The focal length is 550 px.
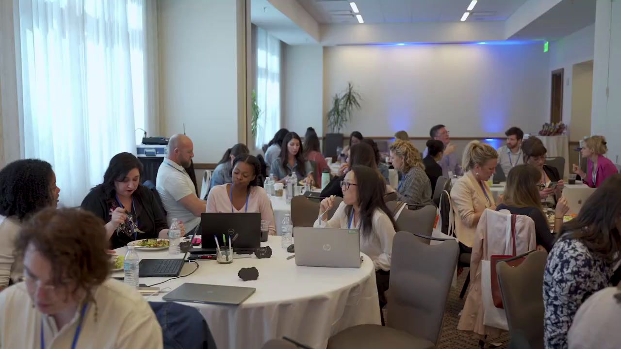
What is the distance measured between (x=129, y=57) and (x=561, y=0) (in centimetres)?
667

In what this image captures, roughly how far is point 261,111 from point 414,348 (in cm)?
1008

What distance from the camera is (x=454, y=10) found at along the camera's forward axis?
12188 millimetres

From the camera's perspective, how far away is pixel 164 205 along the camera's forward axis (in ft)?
16.3

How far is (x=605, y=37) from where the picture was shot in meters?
7.44

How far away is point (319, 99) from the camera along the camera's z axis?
47.9 ft

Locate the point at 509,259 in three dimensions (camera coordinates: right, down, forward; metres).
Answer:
(1.07, 0.45, 2.93)

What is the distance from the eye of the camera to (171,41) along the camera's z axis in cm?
822

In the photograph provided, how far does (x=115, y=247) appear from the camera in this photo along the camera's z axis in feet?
12.2

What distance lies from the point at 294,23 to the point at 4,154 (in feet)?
24.4

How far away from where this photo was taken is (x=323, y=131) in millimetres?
14867

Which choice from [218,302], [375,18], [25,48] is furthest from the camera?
[375,18]

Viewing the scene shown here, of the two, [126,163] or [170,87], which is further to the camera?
[170,87]

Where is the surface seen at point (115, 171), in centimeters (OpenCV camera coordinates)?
(-136, -2, 380)

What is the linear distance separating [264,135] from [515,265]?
958 cm

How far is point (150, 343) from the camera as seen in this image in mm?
1568

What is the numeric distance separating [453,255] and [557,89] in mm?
12338

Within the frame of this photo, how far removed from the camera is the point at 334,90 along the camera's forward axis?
48.8 ft

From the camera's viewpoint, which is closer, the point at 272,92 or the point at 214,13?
the point at 214,13

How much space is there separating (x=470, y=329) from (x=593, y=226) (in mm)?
1851

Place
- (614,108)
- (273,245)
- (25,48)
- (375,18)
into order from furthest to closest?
(375,18) → (614,108) → (25,48) → (273,245)

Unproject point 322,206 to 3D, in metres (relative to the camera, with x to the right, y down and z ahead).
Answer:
(0.09, 0.24, 3.99)

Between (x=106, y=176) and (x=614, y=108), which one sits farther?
(x=614, y=108)
